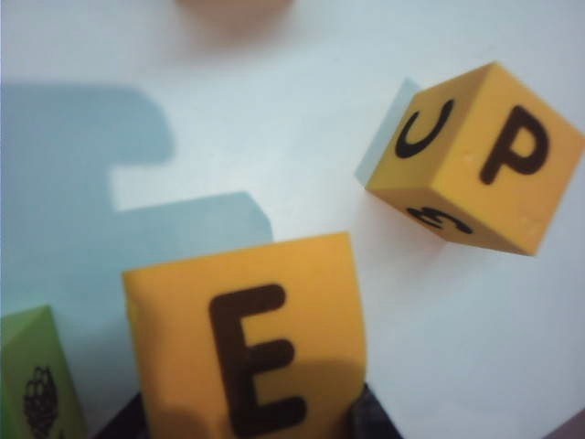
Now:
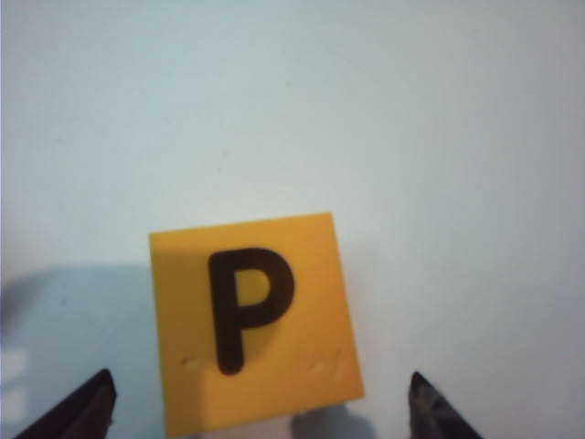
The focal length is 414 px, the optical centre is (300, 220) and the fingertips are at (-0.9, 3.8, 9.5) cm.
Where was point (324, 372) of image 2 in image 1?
[524, 224]
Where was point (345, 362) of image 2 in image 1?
[537, 229]
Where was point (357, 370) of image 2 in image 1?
[540, 238]
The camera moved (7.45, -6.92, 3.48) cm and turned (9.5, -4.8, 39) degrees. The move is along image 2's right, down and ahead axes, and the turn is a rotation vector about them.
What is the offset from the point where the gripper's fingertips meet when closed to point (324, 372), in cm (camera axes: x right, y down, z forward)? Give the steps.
Same point in image 1: (524, 224)
Lens distortion: small
Without the rotation = (524, 224) rotated by (-9.5, 4.8, -39) degrees = (538, 130)
Shift in y = 130 - 372 = -242 px
Pixels from centre = 130 - 220 = -90 px
Depth = (focal length * move down - pixels from centre * move ahead) / shift = (414 * (-6.92) - (-90) * 3.48) / (-242) = (-2864.88 - (-313.2)) / (-242) = -2551.68 / (-242) = 10.5 cm
Right of the camera = (x - centre x) * depth / focal length = (324 - 300) * 10.5 / 414 = 0.6 cm
Down from the camera = (y - centre y) * depth / focal length = (372 - 220) * 10.5 / 414 = 3.9 cm
From the fingertips = (right, down, depth) - fingertips = (0.6, 3.9, 10.5) - (-0.9, 3.8, 9.5) = (1.5, 0.1, 1.0) cm
Is that point where the fingertips would close? maybe
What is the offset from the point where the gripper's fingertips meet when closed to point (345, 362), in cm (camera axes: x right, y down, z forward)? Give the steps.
Same point in image 1: (537, 229)
Lens distortion: small
Without the rotation = (537, 229) rotated by (-9.5, 4.8, -39) degrees = (552, 126)
Shift in y = 126 - 362 = -236 px
Pixels from centre = 126 - 220 = -94 px
Depth = (focal length * move down - pixels from centre * move ahead) / shift = (414 * (-6.92) - (-94) * 3.48) / (-236) = (-2864.88 - (-327.12)) / (-236) = -2537.76 / (-236) = 10.8 cm
Right of the camera = (x - centre x) * depth / focal length = (345 - 300) * 10.8 / 414 = 1.2 cm
Down from the camera = (y - centre y) * depth / focal length = (362 - 220) * 10.8 / 414 = 3.7 cm
From the fingertips = (right, down, depth) - fingertips = (1.2, 3.7, 10.8) - (-0.9, 3.8, 9.5) = (2.1, -0.1, 1.3) cm
Is that point where the fingertips would close? maybe
